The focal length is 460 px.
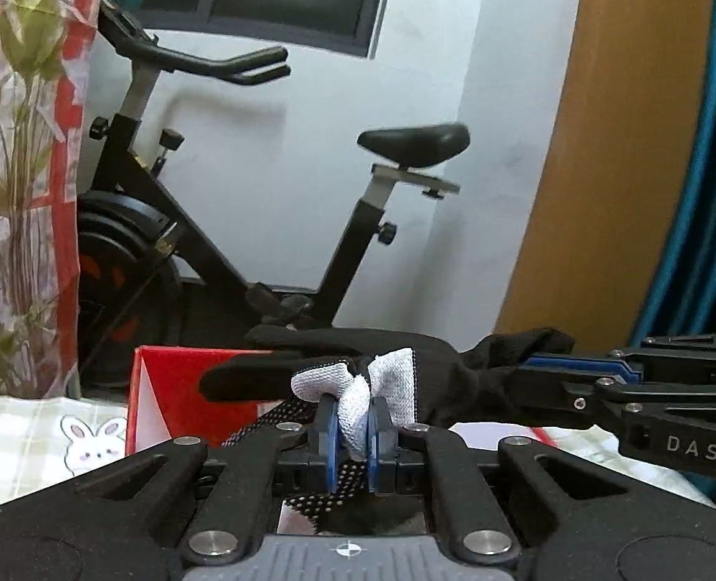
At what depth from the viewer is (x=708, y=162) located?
0.694 meters

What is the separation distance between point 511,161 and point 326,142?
519mm

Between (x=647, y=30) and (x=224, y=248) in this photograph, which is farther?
(x=224, y=248)

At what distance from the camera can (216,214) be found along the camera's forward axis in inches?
49.02

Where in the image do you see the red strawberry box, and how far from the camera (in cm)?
(177,392), 35.6 cm

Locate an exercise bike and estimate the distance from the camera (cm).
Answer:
(195, 242), 100.2 cm

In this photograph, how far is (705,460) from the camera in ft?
0.385

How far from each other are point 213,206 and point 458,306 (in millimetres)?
710

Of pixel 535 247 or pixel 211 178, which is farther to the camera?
pixel 211 178

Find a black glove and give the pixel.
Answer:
(440, 373)

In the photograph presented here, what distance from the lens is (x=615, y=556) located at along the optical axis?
50 mm

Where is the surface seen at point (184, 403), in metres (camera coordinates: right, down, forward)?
(-0.144, 0.094, 0.361)

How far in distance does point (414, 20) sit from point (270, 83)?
0.439m

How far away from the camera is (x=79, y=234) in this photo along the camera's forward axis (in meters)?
0.917

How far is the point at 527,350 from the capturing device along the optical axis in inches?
8.69

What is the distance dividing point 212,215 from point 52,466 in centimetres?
99.3

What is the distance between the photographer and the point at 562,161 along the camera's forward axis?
2.367ft

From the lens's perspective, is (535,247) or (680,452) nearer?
(680,452)

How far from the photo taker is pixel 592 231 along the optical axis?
0.757 m

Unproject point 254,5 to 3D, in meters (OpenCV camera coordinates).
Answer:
(-0.302, -0.848, 1.171)
